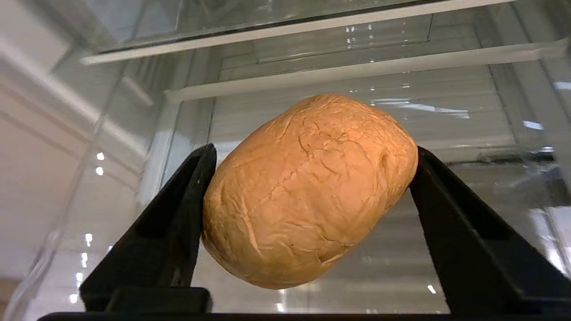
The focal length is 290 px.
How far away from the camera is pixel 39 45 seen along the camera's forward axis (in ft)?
0.795

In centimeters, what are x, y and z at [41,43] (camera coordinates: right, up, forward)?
(-20.6, 10.0, 24.3)

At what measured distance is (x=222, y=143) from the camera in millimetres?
364

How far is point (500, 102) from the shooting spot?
1.065 feet

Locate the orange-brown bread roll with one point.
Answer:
(308,191)

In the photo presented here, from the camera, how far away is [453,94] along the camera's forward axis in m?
0.343

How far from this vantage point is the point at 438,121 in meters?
0.336

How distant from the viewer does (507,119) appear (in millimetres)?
322

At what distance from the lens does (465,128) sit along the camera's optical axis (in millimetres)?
331

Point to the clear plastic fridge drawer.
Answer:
[357, 80]

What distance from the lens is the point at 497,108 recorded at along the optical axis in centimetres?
32.5

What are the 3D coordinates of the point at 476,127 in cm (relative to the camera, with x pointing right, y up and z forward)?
(22.2, 3.9, 32.9)
